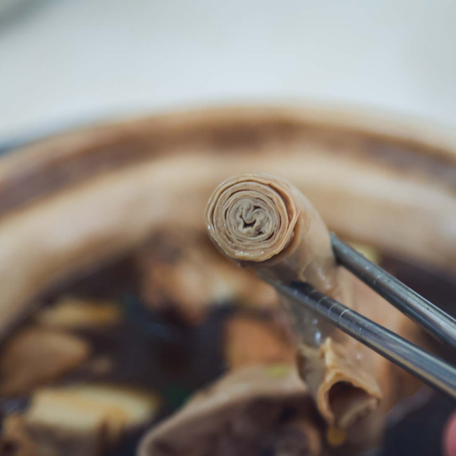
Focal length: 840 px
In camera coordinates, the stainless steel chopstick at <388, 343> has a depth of 21.7 cm.
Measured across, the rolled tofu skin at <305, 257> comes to 1.8 cm.
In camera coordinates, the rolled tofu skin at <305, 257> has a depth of 23.6 cm.
